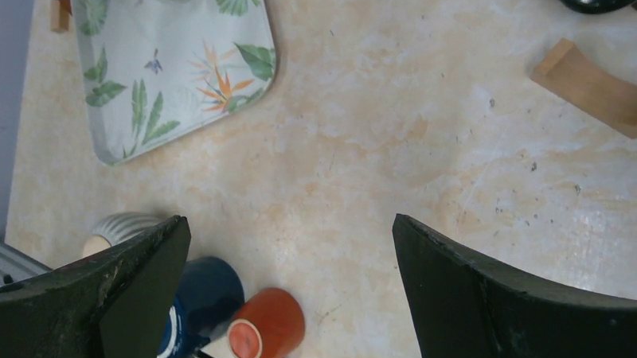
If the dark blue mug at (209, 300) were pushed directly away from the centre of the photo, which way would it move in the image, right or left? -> Left
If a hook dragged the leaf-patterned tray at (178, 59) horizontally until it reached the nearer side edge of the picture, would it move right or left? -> Left
